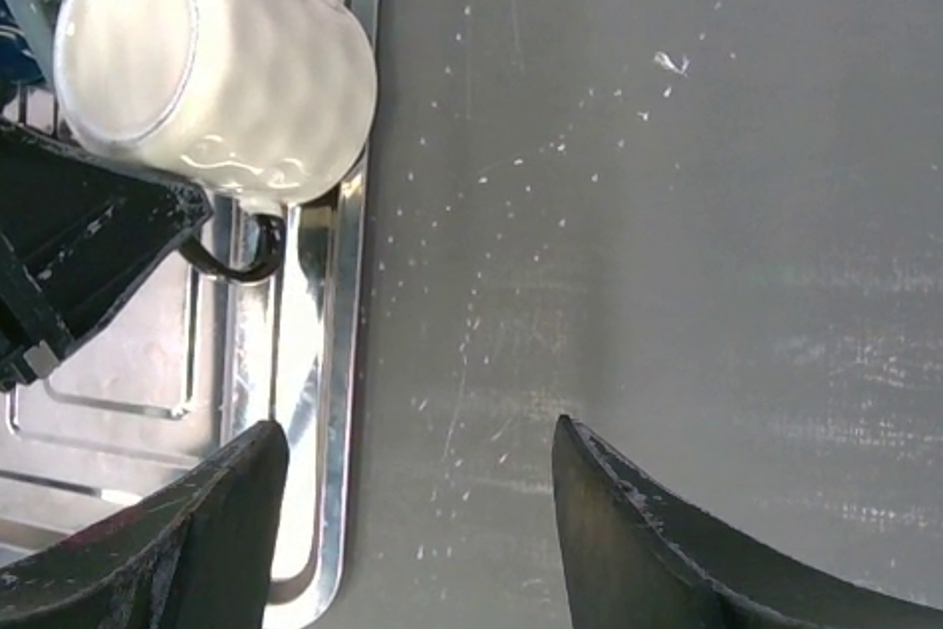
jaw tips to the metal tray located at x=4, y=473 forward along the gripper's axis - 12.1 centimetres
the metal tray left-right relation to gripper - left
